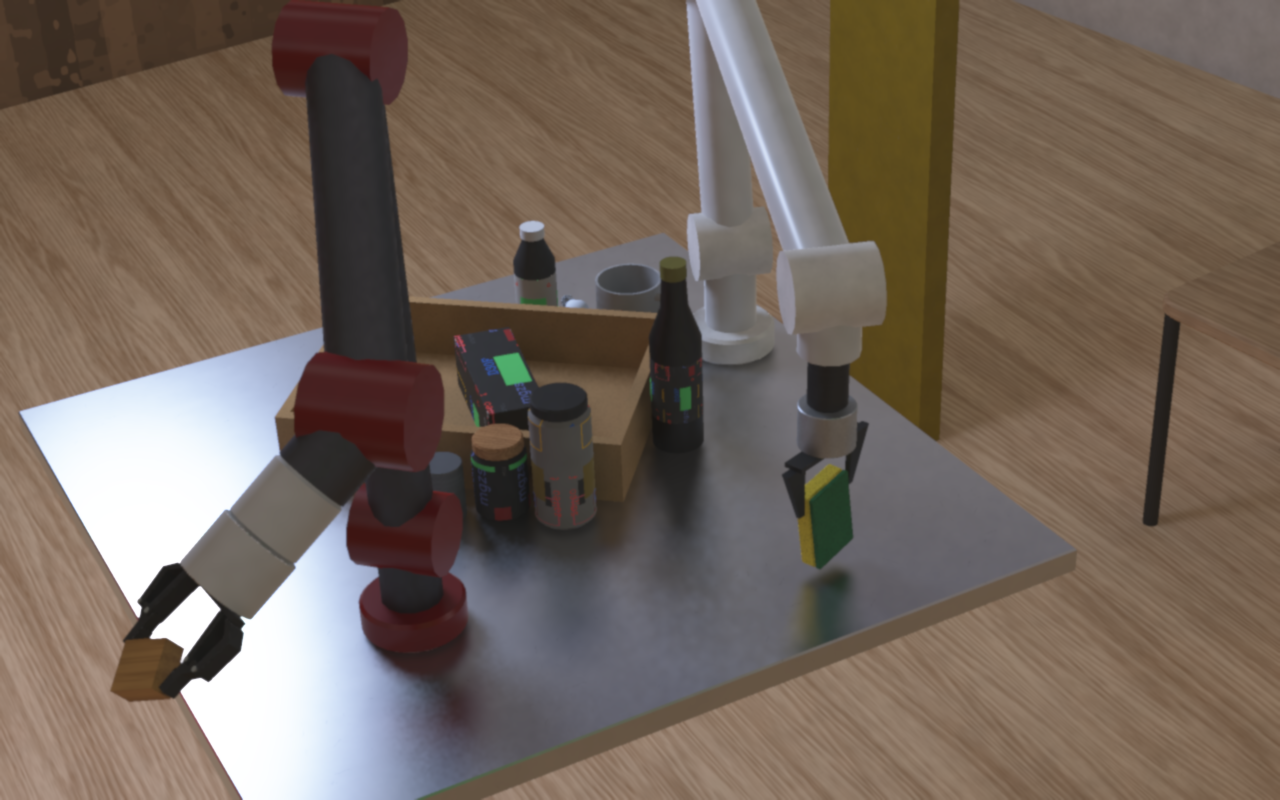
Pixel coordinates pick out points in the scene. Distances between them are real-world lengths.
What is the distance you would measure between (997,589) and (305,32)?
0.927m

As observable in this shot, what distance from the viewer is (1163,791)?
124.61 inches

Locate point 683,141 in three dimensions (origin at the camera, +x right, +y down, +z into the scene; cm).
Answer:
(11.0, -65.5, 529.2)

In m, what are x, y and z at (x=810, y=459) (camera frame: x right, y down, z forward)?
(0.171, 0.060, 2.098)

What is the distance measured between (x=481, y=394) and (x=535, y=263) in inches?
9.91

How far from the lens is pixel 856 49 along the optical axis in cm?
381.5

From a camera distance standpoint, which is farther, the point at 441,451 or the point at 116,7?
the point at 116,7

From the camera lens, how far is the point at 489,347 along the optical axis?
248.5cm

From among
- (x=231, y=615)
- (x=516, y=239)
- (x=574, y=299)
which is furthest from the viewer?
(x=516, y=239)

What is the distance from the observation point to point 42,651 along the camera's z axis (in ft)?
11.686

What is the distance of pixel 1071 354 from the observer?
14.120 feet

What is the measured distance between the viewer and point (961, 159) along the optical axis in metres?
5.140

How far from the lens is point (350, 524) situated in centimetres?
205.3

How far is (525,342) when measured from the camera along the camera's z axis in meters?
2.578

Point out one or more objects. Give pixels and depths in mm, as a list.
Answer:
- jar (500, 472): 2253 mm
- bottle (534, 268): 2577 mm

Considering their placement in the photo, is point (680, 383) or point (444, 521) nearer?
point (444, 521)

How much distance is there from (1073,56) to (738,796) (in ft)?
10.205

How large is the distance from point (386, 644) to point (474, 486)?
0.836 ft
